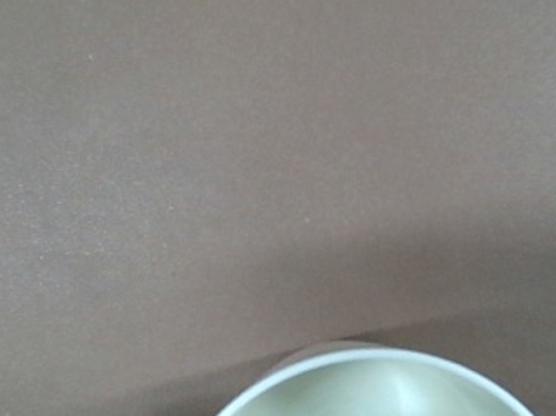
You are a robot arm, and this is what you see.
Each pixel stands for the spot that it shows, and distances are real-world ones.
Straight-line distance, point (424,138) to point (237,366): 0.09 metres.
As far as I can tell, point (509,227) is 0.20 metres from the camera.
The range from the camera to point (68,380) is 0.20 metres.
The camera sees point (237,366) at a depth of 0.20 metres.
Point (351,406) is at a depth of 0.20 metres.
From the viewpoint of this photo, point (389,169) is 0.20 metres away.
